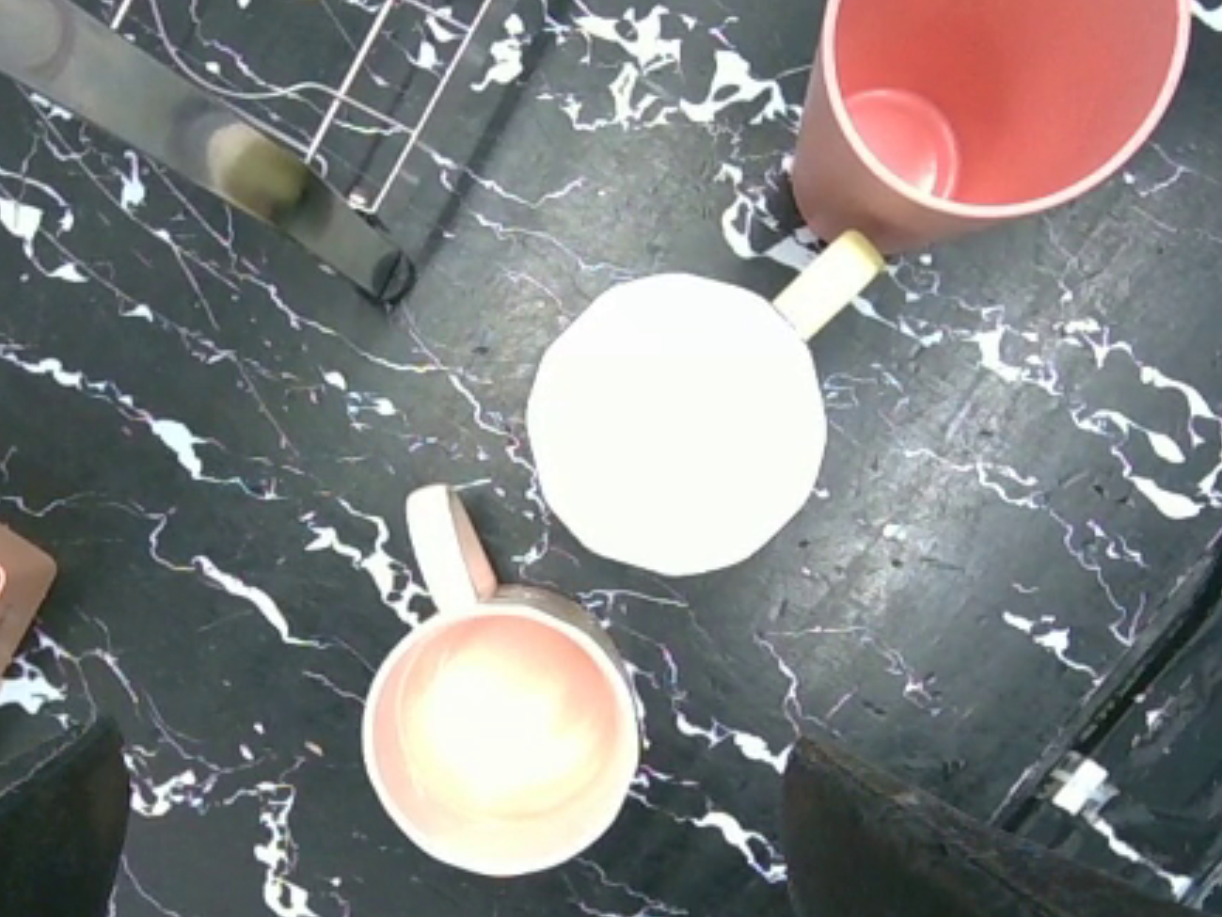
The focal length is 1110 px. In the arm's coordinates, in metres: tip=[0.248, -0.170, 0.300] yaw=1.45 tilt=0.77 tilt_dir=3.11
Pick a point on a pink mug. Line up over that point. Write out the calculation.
Pink mug: at (997, 66)
Going straight down, the gripper lands at: (512, 605)
Offset right in the image ≈ 0.148 m
Offset up in the image ≈ 0.168 m
Image right, in the arm's axes = (cos(yaw), sin(yaw)) = (cos(1.45), sin(1.45)) = (0.121, 0.993)
Image up, in the arm's axes = (-sin(yaw), cos(yaw)) = (-0.993, 0.121)
Move = offset right × image right + offset up × image up = 0.148 × (0.121, 0.993) + 0.168 × (-0.993, 0.121) = (-0.149, 0.167) m
New position = tip + move = (0.248, -0.170) + (-0.149, 0.167) = (0.099, -0.003) m
Length of the move = √((-0.149)² + 0.167²) = 0.224 m
Lined up before the move (within 0.02 m)? 0.224 ≥ 0.02, so no
